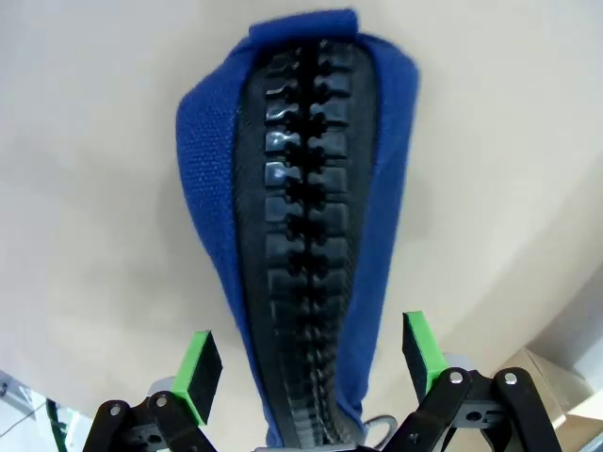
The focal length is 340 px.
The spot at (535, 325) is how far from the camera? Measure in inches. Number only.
10
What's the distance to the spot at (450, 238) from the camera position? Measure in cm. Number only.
20
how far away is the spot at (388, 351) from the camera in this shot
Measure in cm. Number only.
24
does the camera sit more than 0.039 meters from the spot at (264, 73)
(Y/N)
Y
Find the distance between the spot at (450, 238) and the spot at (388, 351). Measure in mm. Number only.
101
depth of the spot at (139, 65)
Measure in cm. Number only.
14
